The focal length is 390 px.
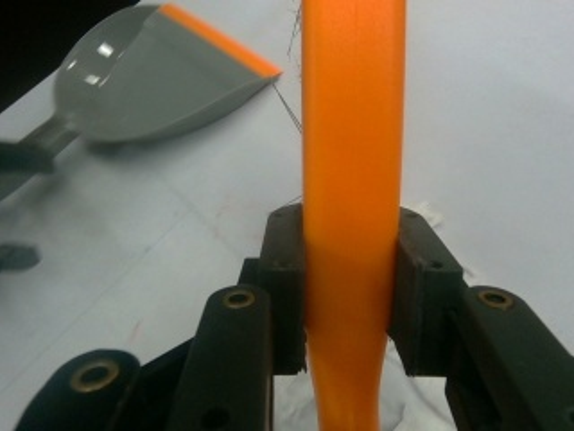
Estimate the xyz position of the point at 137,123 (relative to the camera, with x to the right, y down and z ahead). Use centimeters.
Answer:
(-12.6, -7.8, 33.5)

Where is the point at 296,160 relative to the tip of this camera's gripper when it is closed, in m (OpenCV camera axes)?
(-0.008, -0.045, 0.167)

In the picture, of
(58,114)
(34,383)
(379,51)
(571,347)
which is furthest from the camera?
(58,114)

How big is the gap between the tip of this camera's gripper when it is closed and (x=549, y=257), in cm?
15.9

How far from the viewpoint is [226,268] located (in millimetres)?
259

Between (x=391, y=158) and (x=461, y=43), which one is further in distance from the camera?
(x=461, y=43)

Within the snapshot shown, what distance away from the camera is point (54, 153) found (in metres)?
0.309

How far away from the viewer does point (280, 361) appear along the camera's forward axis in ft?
0.259

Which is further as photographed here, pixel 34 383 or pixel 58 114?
pixel 58 114

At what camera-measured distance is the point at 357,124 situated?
0.081m

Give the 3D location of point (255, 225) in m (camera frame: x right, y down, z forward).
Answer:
(-0.021, 0.007, 0.266)

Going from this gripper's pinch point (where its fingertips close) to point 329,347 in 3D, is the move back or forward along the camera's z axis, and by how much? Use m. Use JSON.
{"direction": "back", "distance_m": 0.019}

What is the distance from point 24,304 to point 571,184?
37.3 cm

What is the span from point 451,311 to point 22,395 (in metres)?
0.293

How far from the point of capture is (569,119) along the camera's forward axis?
0.233 m

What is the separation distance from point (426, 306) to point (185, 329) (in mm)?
204

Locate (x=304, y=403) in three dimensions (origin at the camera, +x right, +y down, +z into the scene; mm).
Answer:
(9, 101, 208)

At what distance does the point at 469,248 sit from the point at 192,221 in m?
0.183

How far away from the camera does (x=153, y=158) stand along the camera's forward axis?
317 millimetres

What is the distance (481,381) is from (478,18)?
0.305 m

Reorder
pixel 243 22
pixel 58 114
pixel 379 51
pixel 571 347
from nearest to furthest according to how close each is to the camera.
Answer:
pixel 379 51, pixel 571 347, pixel 58 114, pixel 243 22

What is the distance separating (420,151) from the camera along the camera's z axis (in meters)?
0.253

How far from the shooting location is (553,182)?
22.0 centimetres

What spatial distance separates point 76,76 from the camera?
0.352 meters

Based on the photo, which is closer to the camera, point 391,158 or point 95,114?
point 391,158

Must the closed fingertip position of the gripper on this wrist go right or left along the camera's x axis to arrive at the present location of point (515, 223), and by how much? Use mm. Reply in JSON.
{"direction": "right", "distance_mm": 117}

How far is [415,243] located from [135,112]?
317 mm
